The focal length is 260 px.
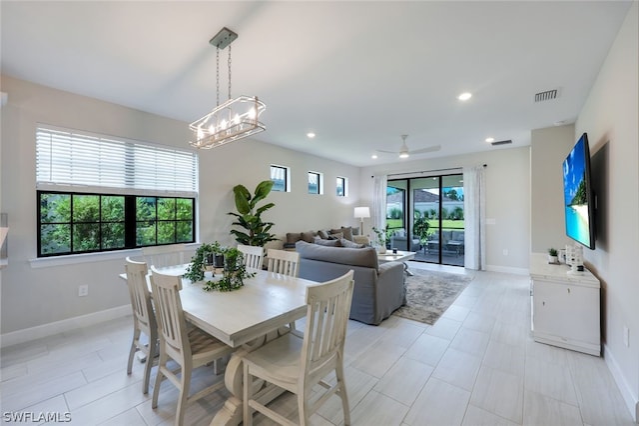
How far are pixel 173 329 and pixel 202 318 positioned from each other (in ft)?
0.91

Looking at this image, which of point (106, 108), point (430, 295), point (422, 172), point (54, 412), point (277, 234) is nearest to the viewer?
point (54, 412)

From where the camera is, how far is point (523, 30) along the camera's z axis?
6.82ft

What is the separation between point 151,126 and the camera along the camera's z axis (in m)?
3.78

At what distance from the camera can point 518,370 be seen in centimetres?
231

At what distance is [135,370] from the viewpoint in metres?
2.34

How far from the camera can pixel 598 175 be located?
262 cm

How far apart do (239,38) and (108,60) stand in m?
1.35

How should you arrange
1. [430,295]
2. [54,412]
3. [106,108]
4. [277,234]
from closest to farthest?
[54,412] → [106,108] → [430,295] → [277,234]

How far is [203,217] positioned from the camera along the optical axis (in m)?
4.32

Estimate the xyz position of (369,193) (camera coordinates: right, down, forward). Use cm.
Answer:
(153, -59, 800)

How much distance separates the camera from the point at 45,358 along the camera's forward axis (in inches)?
98.7

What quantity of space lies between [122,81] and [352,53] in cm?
249

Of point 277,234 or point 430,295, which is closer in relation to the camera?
point 430,295

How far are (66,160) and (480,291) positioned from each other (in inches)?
245

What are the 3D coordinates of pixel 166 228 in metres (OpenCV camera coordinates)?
(-2.31, 0.23, 3.98)

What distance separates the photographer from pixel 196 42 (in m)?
2.23

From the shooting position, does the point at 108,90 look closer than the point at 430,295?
Yes

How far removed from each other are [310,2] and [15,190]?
3509 millimetres

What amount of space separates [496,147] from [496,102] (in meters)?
2.86

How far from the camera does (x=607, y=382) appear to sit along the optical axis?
7.02 feet

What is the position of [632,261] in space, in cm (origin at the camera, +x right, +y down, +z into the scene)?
(220, 34, 186)
